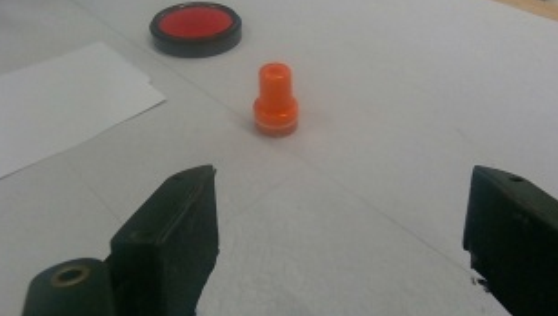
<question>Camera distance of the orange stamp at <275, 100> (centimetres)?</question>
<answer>Close to 21.9 centimetres.</answer>
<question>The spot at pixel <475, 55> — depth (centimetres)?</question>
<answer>Roughly 30.0 centimetres from the viewpoint.</answer>
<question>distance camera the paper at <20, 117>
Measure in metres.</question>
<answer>That's 0.248 metres.</answer>
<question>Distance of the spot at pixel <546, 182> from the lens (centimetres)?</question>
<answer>Depth: 20.4 centimetres.</answer>
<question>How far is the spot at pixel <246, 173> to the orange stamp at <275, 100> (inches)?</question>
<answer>I'd say 1.7 inches.</answer>
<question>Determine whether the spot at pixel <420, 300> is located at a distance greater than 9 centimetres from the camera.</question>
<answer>yes</answer>
